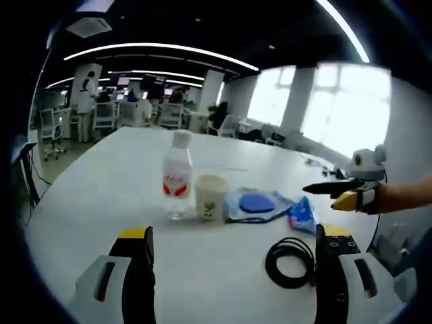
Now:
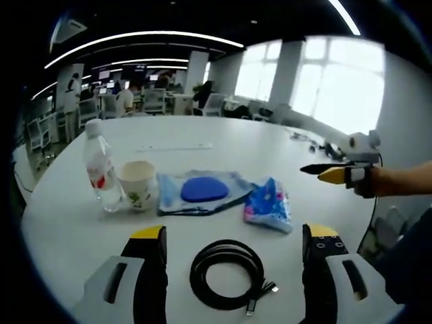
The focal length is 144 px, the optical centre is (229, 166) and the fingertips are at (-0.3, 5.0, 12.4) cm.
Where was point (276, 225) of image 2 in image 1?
[313, 229]
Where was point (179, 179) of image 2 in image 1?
[234, 194]
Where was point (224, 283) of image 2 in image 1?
[288, 268]
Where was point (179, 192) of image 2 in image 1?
[238, 204]
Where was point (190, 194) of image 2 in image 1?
[248, 206]
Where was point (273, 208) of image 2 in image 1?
[310, 217]
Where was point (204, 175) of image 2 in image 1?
[254, 192]
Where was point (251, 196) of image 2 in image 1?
[292, 210]
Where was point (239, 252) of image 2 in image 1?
[300, 246]
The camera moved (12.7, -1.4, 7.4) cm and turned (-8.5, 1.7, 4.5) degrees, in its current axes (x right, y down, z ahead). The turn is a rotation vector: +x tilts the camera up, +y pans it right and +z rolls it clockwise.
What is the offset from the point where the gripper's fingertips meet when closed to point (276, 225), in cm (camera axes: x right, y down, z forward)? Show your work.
Match in image 1: (313, 229)
Lens distortion: too large to triangulate
Depth ≈ 25.0 cm
Right of the camera ≈ 8.9 cm
Down from the camera ≈ 11.3 cm
Offset = (right, down, depth) − fingertips = (8.9, 11.3, 25.0) − (-0.3, 5.0, 12.4) = (9.2, 6.3, 12.6) cm
Between the fingers? no
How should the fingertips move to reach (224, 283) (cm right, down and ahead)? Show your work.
Match in image 1: (288, 268)
Lens distortion: too large to triangulate
Depth ≈ 15.5 cm
Right of the camera ≈ -0.8 cm
Down from the camera ≈ 16.9 cm
Offset = (right, down, depth) − fingertips = (-0.8, 16.9, 15.5) − (-0.3, 5.0, 12.4) = (-0.5, 11.9, 3.1) cm
Between the fingers? no
